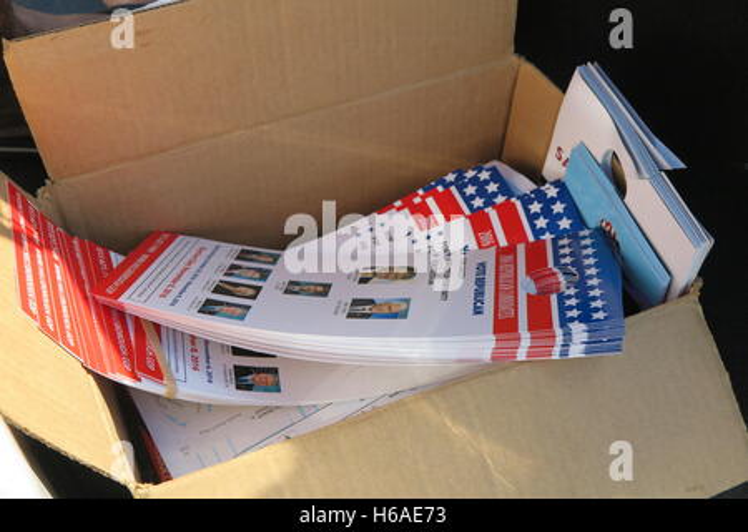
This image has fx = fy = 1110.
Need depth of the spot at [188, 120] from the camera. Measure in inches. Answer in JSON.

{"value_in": 27.3}

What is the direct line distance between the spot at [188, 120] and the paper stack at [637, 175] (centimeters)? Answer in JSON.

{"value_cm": 27.6}

